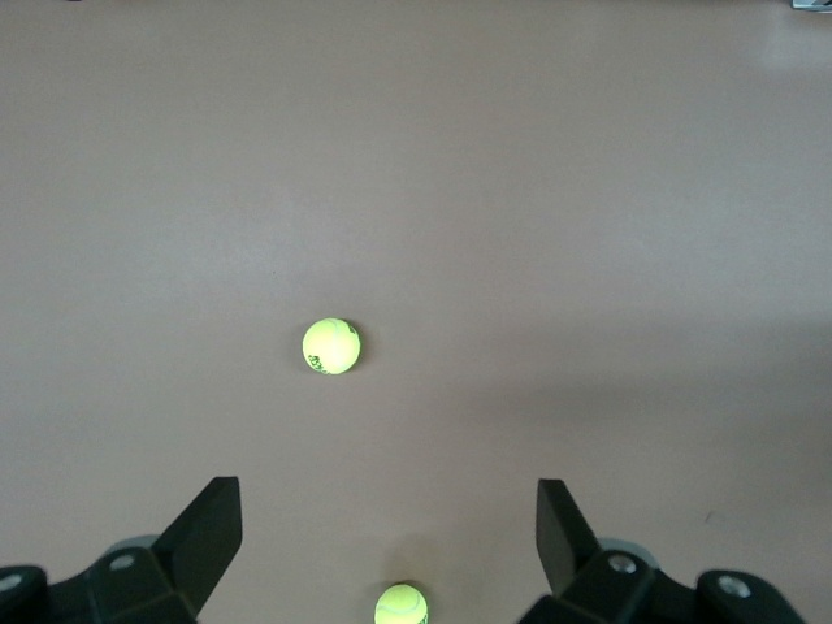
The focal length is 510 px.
Let's figure out how wide the yellow-green tennis ball near [330, 341] is. In centimetres, please. Format: JSON
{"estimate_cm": 6.6}
Tell me the distance between the camera and the yellow-green tennis ball near [330, 341]. In centimetres, please. Format: JSON
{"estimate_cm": 59.1}
